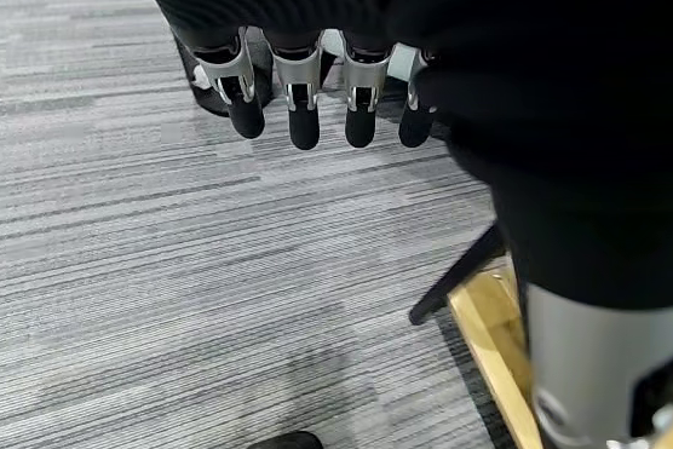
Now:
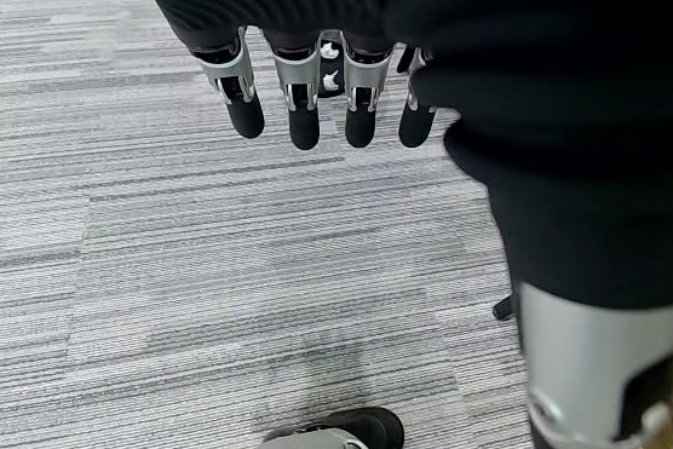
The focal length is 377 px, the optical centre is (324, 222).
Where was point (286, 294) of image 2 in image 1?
[199, 326]
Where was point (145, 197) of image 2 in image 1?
[37, 235]
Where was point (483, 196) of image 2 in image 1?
[397, 206]
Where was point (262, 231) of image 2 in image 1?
[171, 261]
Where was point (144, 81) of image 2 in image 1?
[36, 108]
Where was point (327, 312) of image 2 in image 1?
[244, 339]
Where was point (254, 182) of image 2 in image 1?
[162, 209]
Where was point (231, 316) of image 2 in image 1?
[137, 357]
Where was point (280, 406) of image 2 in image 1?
[193, 446]
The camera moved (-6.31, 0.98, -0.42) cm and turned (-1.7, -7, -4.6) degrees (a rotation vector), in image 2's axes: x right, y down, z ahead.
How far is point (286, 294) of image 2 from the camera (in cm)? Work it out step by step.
Same point in image 1: (199, 326)
Lens distortion: small
Without the rotation = (199, 326) rotated by (1.7, 7, 4.6) degrees = (242, 303)
Disparity in x = 242 - 286 = -44 px
Pixels from centre = 242 - 324 = -82 px
Depth = (focal length * move right - pixels from centre * move ahead) / disparity = (377 * (-6.31) - (-82) * (-0.42)) / (-44) = (-2378.87 - 34.44) / (-44) = -2413.31 / (-44) = 54.8 cm
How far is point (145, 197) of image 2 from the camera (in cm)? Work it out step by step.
Same point in image 1: (37, 235)
Lens distortion: small
Without the rotation = (37, 235) rotated by (1.7, 7, 4.6) degrees = (104, 204)
Disparity in x = 104 - 145 = -41 px
Pixels from centre = 104 - 324 = -220 px
Depth = (focal length * move right - pixels from centre * move ahead) / disparity = (377 * (-6.31) - (-220) * (-0.42)) / (-41) = (-2378.87 - 92.4) / (-41) = -2471.27 / (-41) = 60.3 cm
